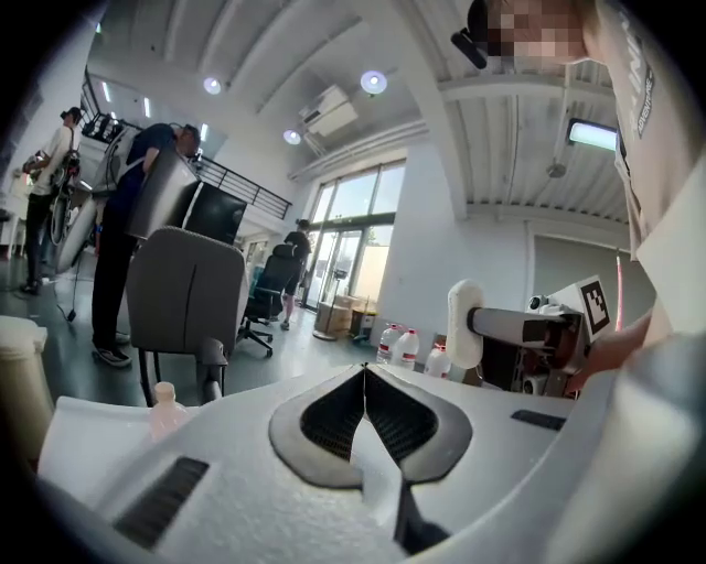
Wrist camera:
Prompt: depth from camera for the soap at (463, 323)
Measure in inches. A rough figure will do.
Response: The camera is 6 inches from the soap at (463, 323).

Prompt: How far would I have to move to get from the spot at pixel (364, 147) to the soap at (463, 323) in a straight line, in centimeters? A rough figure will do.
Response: That's roughly 513 centimeters.

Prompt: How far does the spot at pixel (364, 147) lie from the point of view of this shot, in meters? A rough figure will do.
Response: Its depth is about 3.73 meters.

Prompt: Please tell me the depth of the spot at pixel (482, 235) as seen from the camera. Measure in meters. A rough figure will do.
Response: Somewhere near 2.24 meters.

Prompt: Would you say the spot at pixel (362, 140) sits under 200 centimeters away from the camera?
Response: No

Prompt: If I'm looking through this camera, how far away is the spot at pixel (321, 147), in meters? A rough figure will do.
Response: The spot at pixel (321, 147) sits about 4.46 meters away.

